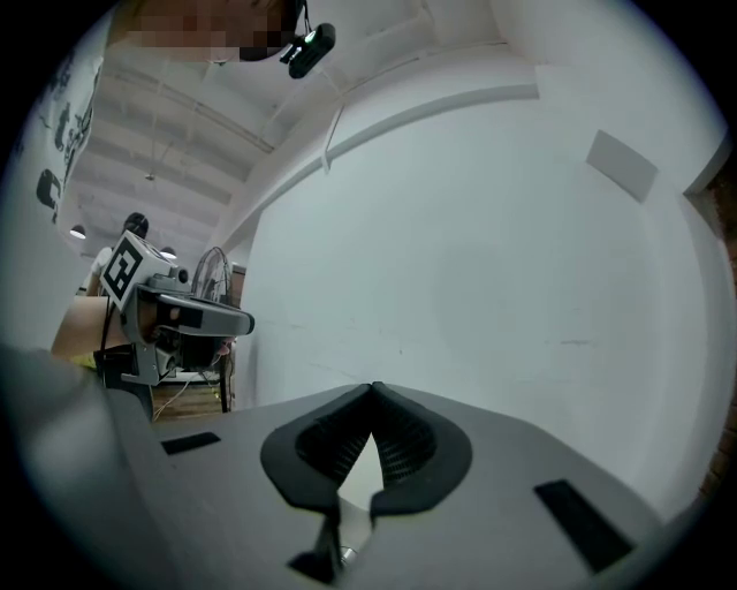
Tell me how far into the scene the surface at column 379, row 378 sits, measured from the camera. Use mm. 565 mm
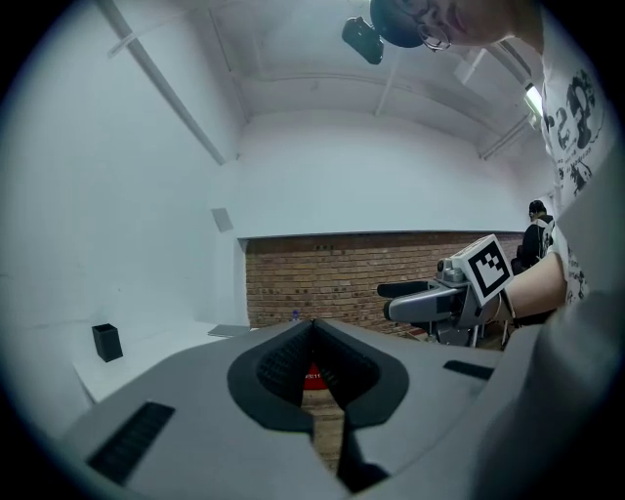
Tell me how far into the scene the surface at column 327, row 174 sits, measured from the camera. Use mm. 1527 mm
